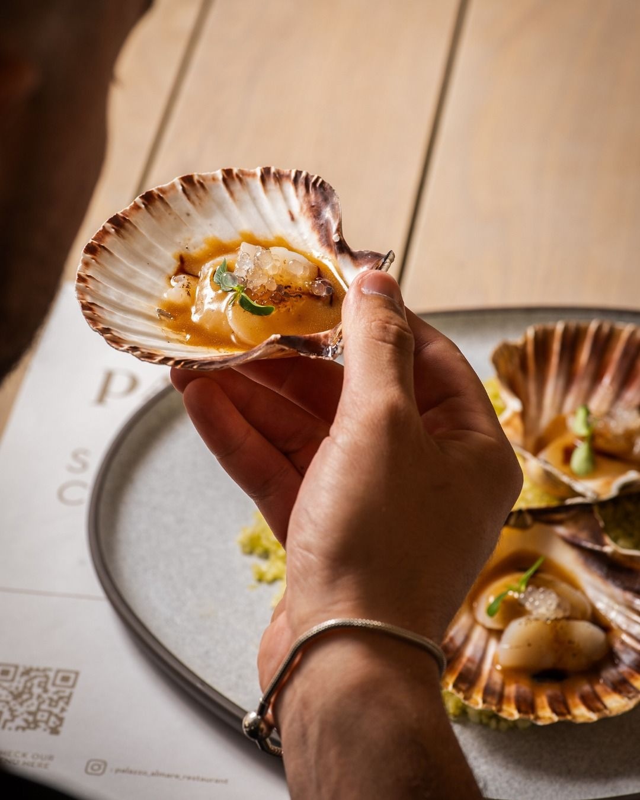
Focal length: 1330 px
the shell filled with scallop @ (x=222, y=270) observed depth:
52 centimetres
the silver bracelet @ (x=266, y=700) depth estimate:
47 centimetres
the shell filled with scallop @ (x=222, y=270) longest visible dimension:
13 centimetres
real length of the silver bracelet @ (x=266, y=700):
6 centimetres
